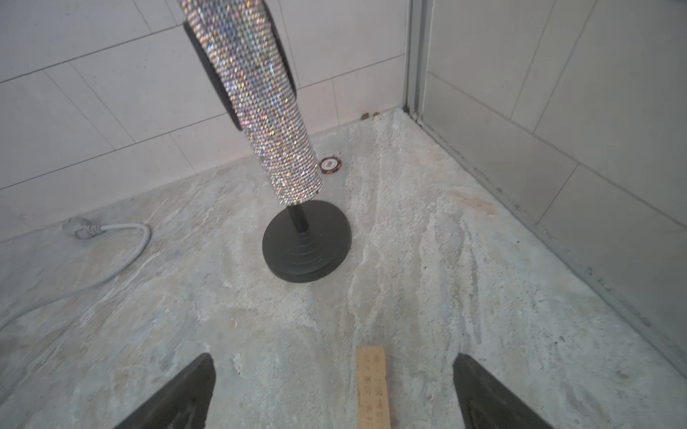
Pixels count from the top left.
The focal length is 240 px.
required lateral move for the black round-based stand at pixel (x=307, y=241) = left
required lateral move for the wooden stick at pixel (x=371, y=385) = right
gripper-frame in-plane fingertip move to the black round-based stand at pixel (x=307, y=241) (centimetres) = left: 3.4 / down: 5.5
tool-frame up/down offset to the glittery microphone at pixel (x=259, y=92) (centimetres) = up: 9.0
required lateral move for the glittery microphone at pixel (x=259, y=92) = left
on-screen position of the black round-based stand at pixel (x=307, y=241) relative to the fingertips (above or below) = above
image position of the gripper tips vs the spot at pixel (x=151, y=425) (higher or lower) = higher
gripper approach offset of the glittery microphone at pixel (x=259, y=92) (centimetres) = 8.5
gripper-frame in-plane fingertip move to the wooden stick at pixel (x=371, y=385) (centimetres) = right: 2.9 / down: 10.6
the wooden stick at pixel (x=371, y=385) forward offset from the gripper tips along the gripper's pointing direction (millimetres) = 57
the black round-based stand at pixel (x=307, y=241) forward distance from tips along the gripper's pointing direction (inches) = 7.3
